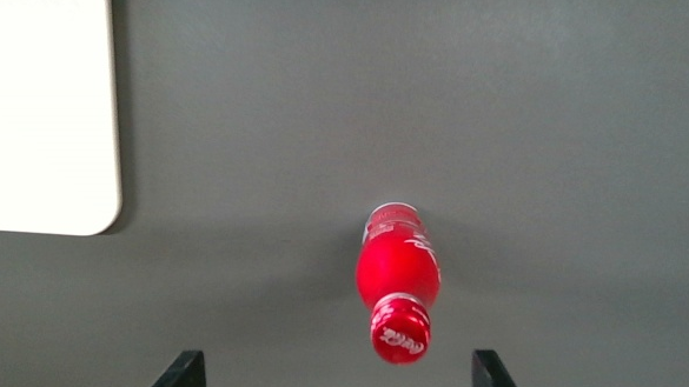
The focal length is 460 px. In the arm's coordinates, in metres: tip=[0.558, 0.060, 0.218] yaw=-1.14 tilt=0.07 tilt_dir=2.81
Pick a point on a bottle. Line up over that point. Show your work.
Bottle: at (395, 273)
Spot straight below the gripper: (362, 225)
Offset right in the picture ~ 0.023 m
Offset up in the picture ~ 0.006 m (measured in the arm's xy plane; from this camera angle, the point appears below the landing spot)
Picture right, in the arm's axes = (cos(yaw), sin(yaw)) = (cos(-1.14), sin(-1.14)) = (0.418, -0.909)
Picture up, in the arm's axes = (-sin(yaw), cos(yaw)) = (0.909, 0.418)
Move = offset right * picture right + offset up * picture up = 0.023 * (0.418, -0.909) + 0.006 * (0.909, 0.418) = (0.015, -0.018) m
Target = tip + move = (0.558, 0.060) + (0.015, -0.018) = (0.573, 0.042) m
Length of the move = sqrt(0.015**2 + (-0.018)**2) = 0.023 m
Lined up already (within 0.02 m)? 0.023 >= 0.02, so no
